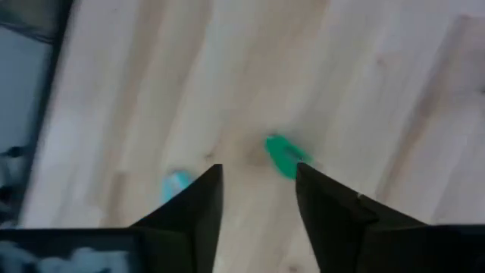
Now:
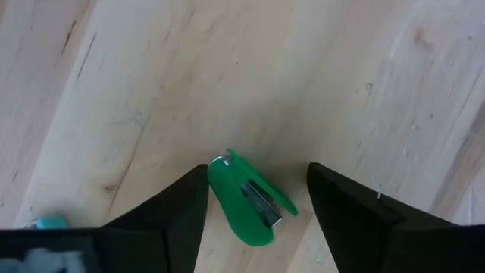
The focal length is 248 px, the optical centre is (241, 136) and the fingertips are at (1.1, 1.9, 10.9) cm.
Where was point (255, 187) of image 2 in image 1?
[291, 148]
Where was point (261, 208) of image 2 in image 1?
[293, 160]
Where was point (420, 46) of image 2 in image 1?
[381, 66]
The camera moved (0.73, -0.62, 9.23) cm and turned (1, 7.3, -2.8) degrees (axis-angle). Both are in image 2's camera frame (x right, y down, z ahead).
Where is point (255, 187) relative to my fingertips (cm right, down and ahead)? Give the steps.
In image 1: (291, 148)
Lens distortion: small
Without the rotation = (291, 148) rotated by (-1, -7.3, 2.8) degrees = (258, 154)
Disparity in y = 154 − 187 = -33 px
Pixels from centre = 154 − 136 = 18 px
Depth = (focal length × move down − pixels from centre × move ahead) ÷ disparity = (248 × (-0.62) − 18 × 9.23) ÷ (-33) = (-153.76 − 166.14) ÷ (-33) = -319.9 ÷ (-33) = 9.7 cm
Right of the camera = (x − centre x) × depth ÷ focal length = (255 − 241) × 9.7 ÷ 248 = 0.5 cm
Down from the camera = (y − centre y) × depth ÷ focal length = (187 − 136) × 9.7 ÷ 248 = 2.0 cm
From the fingertips = (right, down, depth) − fingertips = (0.5, 2.0, 9.7) − (1.1, 1.9, 10.9) = (-0.6, 0.1, -1.2) cm
Between the fingers? yes
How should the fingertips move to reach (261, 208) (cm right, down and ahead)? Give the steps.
In image 1: (293, 160)
Lens distortion: small
Without the rotation = (293, 160) rotated by (-1, -7.3, 2.8) degrees = (259, 166)
Disparity in y = 166 − 208 = -42 px
Pixels from centre = 166 − 136 = 30 px
Depth = (focal length × move down − pixels from centre × move ahead) ÷ disparity = (248 × (-0.62) − 30 × 9.23) ÷ (-42) = (-153.76 − 276.9) ÷ (-42) = -430.66 ÷ (-42) = 10.3 cm
Right of the camera = (x − centre x) × depth ÷ focal length = (261 − 241) × 10.3 ÷ 248 = 0.8 cm
Down from the camera = (y − centre y) × depth ÷ focal length = (208 − 136) × 10.3 ÷ 248 = 3.0 cm
From the fingertips = (right, down, depth) − fingertips = (0.8, 3.0, 10.3) − (1.1, 1.9, 10.9) = (-0.3, 1.1, -0.6) cm
Between the fingers? yes
